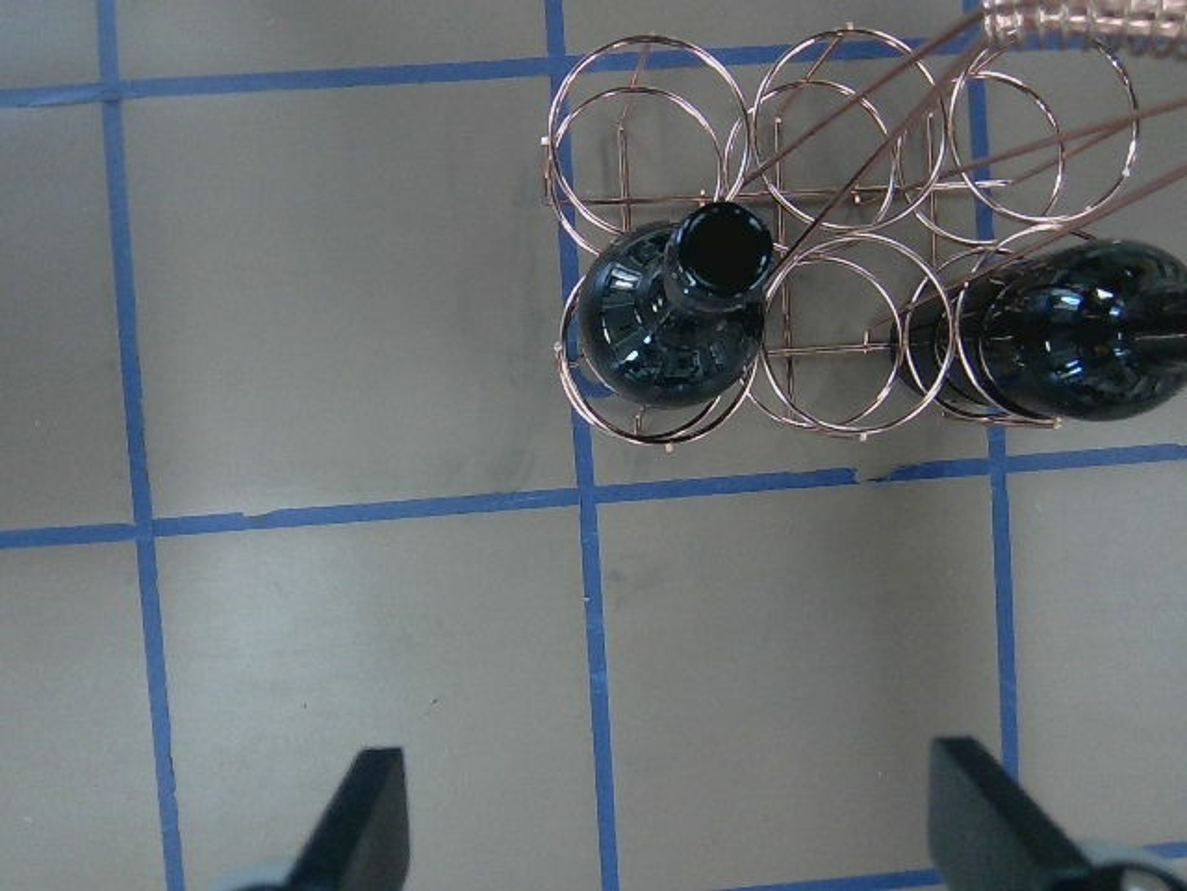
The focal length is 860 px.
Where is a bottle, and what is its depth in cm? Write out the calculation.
Location: (681, 329)
Edge pixels: (583, 289), (763, 314)
Size in the image = √((763 - 583)² + (314 - 289)²) = 182 px
Actual size ≈ 6.9 cm
Depth = focal length · actual size / size in the image = 860 · 6.9 / 182 = 32.6 cm
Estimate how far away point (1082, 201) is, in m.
0.49
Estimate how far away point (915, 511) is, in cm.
48.9
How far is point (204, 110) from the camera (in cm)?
46.3
